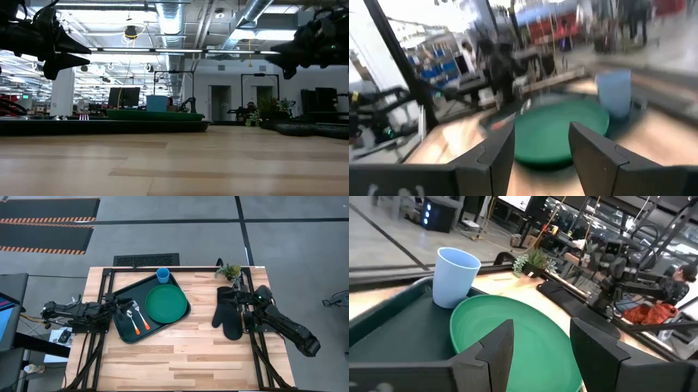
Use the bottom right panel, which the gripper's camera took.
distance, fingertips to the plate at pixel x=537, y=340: 28.5 cm.
